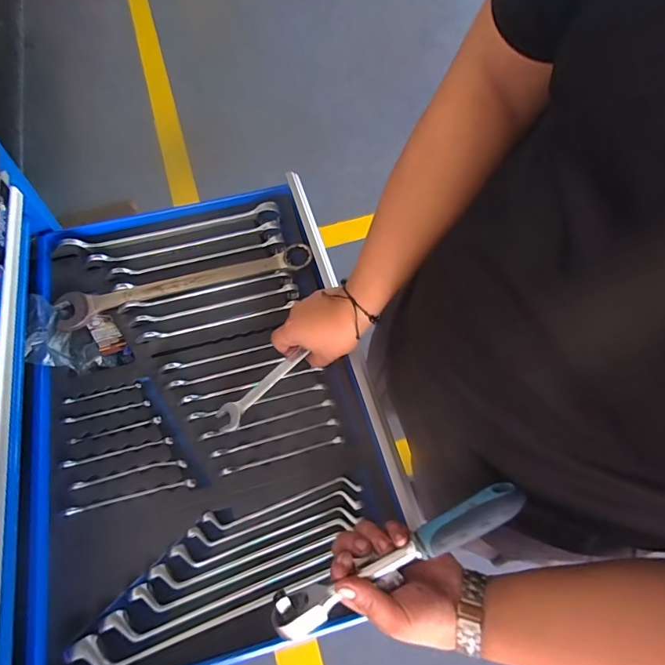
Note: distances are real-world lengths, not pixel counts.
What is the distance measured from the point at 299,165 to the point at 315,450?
6.233 ft

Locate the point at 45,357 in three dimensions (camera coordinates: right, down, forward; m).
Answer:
(-0.369, 0.033, 0.533)

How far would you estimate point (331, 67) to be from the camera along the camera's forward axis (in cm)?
232.3

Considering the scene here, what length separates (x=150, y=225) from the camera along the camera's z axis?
0.656 metres

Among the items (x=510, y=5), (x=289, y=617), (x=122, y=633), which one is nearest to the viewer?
(x=510, y=5)

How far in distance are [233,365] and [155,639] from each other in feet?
0.988

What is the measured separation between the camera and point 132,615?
1.425ft

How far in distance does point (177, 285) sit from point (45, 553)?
13.82 inches

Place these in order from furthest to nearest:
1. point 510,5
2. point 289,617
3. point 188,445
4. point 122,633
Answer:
point 188,445
point 122,633
point 289,617
point 510,5

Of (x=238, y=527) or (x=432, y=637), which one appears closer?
(x=432, y=637)

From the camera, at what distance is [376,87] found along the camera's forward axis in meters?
2.353

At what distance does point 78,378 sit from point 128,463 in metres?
0.138

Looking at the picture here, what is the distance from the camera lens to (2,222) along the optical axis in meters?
0.496

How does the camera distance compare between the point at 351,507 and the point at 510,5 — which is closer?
the point at 510,5

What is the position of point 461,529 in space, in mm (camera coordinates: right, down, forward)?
(108, 167, 383)

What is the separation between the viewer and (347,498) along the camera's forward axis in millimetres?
507

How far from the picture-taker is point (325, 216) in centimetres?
215.5

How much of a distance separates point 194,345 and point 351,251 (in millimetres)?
1145

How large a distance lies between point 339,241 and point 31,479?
1337 millimetres

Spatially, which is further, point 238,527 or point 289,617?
point 238,527

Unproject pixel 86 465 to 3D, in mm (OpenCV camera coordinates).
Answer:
(-293, 158, 499)

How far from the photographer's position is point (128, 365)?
0.561 meters

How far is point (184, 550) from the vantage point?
18.52 inches
